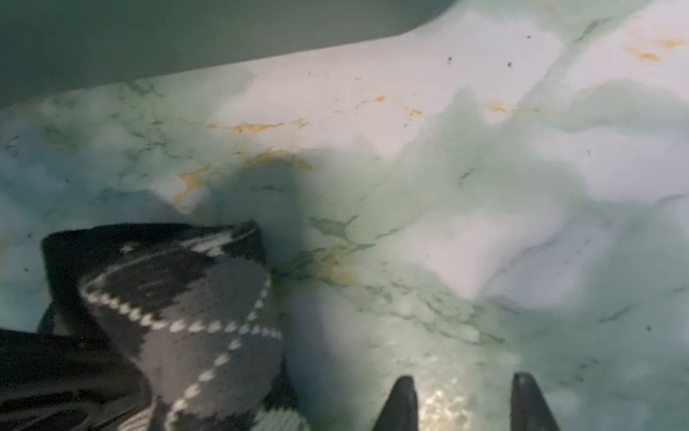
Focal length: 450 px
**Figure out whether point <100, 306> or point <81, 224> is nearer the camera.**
Point <100, 306>

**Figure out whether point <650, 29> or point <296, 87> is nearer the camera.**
Point <650, 29>

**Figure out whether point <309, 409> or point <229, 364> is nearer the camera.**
Point <229, 364>

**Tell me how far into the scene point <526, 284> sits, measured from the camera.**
Around 0.116 meters

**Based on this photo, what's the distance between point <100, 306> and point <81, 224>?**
Around 0.082 meters

